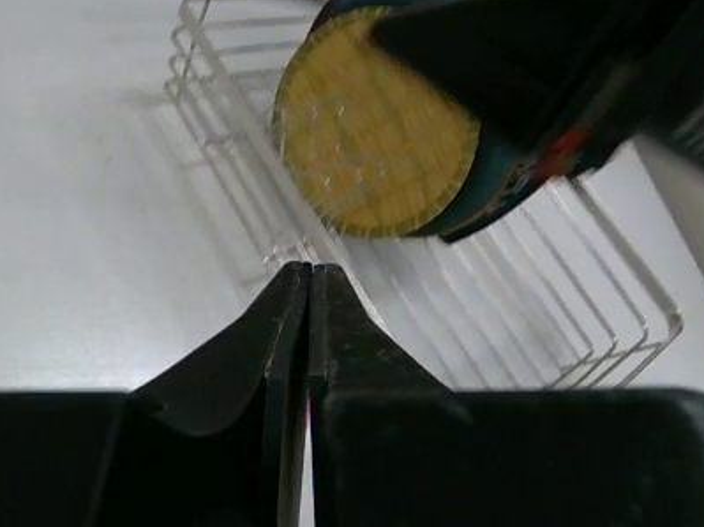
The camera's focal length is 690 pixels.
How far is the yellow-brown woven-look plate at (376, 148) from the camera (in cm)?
56.3
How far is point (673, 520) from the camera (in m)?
0.030
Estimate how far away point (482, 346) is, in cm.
60.1
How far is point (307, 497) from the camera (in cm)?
5.1
